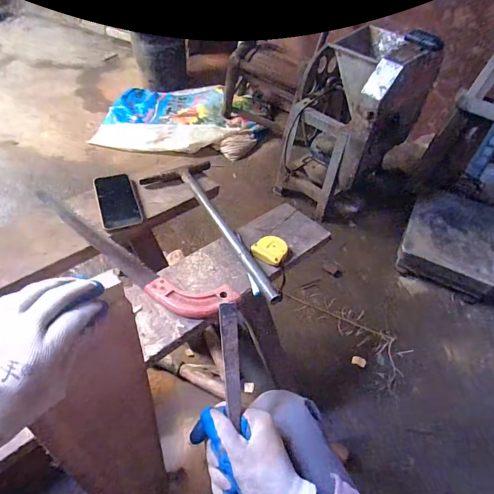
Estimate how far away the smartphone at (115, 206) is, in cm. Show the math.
Edge pixels: (113, 175), (125, 228)
Real span across the line of sight ≈ 11.1 cm
Span in pixels = √((125 − 113)² + (228 − 175)²) = 54 px
Focal length ≈ 350 px
Distance = focal length × real span / span in pixels = 350 × 11.1 / 54 = 71.9 cm
